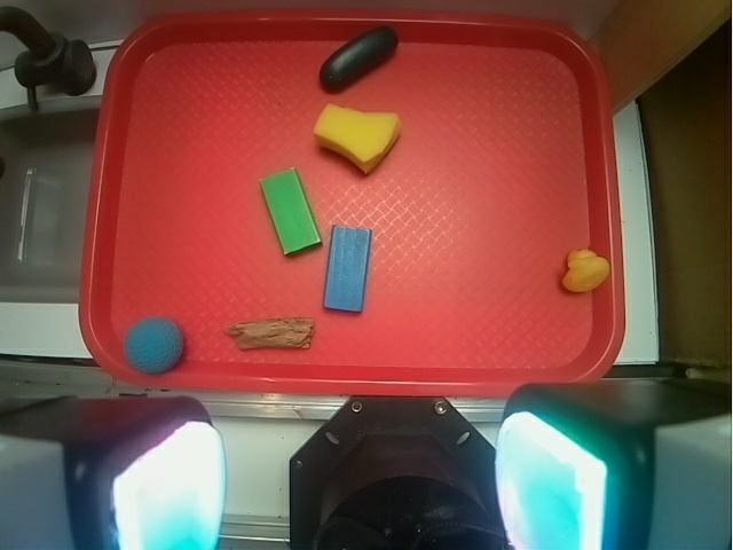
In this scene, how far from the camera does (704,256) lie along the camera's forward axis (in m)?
0.24

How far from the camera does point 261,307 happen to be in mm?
290

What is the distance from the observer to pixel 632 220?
0.29 meters

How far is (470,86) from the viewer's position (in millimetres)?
305

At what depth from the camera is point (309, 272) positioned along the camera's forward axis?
29.2 cm

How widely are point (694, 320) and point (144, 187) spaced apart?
1.426ft

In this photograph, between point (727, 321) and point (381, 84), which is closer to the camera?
point (727, 321)

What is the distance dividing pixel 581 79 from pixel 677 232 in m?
0.15

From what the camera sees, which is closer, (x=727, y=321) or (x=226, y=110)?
(x=727, y=321)

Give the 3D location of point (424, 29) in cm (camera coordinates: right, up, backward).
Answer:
(6.3, 20.7, -30.1)

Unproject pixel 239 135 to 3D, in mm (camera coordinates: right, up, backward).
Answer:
(-88, 117, -302)

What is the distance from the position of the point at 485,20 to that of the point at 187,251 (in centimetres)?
30.6

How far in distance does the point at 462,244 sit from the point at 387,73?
0.15 meters

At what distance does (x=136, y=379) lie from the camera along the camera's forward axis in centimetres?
27.7

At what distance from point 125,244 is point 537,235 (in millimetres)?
327

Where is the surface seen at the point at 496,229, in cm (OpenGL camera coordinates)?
(11.6, 4.0, -29.5)

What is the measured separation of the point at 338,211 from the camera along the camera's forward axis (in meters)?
0.30

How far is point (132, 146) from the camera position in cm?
30.2

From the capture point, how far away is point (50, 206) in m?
0.30

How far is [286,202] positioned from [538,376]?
0.755 feet
